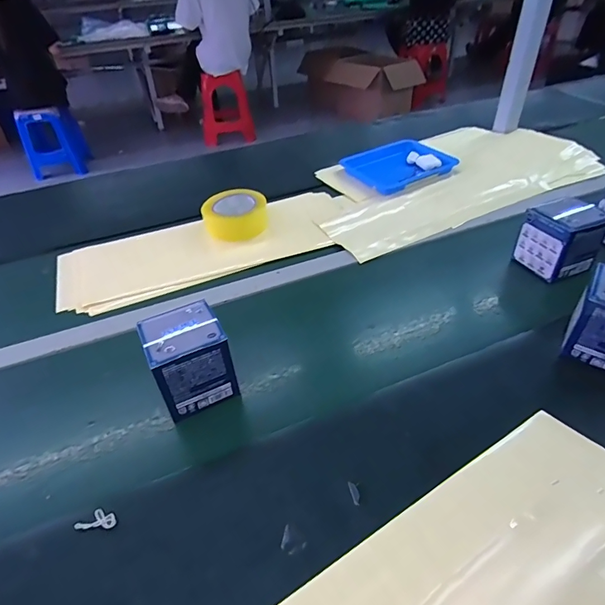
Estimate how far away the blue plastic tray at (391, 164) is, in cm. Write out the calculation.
Edges: (339, 163), (458, 159)
Real size ≈ 26.3 cm
Apparent size = sqrt((458 - 339)^2 + (163 - 159)^2) = 119 px
Focal length ≈ 410 px
Depth = focal length * real size / apparent size = 410 * 26.3 / 119 = 90.6 cm
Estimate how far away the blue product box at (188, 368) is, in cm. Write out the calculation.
Edges: (170, 310), (212, 405)
Real size ≈ 11.8 cm
Apparent size = sqrt((212 - 170)^2 + (405 - 310)^2) = 104 px
Depth = focal length * real size / apparent size = 410 * 11.8 / 104 = 46.5 cm
